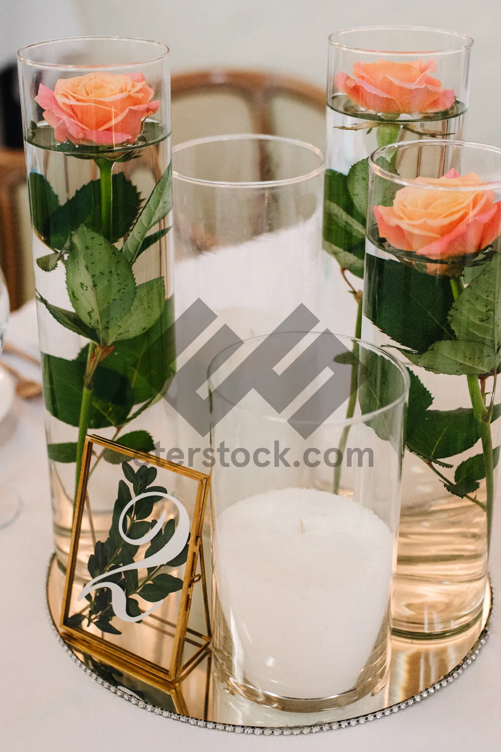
Tell me if the tall glass vase at pixel (100, 251) would slide into a 40mm opening without touching the sides. (yes/no)

No.

Does the gold photo frame have a width larger than 60mm? (yes/no)

Yes.

I need to know which is larger in reality, the green stem in water at pixel (95, 348) or the gold photo frame.

The green stem in water.

Give the true size of the tall glass vase at pixel (100, 251) along its longest axis.

346mm.

I'm curious how wide the white pillar candle at pixel (302, 589) is.

104mm.

I'd like to know the distance between the green stem in water at pixel (95, 348) and the gold photo frame at pixel (125, 580).

158mm.

